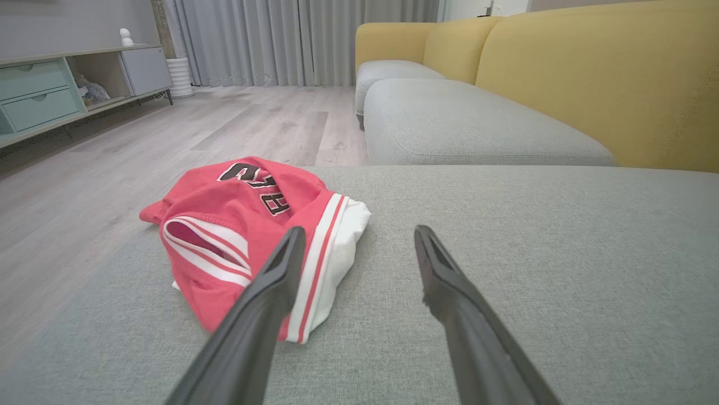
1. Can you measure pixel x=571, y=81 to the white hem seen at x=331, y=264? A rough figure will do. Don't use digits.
One hundred five centimetres.
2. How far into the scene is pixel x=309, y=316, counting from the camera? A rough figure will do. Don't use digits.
Nineteen centimetres.
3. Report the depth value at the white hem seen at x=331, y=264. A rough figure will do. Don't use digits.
Twenty-one centimetres.
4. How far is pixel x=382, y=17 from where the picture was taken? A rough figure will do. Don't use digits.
Three hundred sixteen centimetres.
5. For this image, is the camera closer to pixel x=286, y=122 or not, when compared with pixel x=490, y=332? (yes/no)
No.
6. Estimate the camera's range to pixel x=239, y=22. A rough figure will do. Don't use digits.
Three hundred thirteen centimetres.
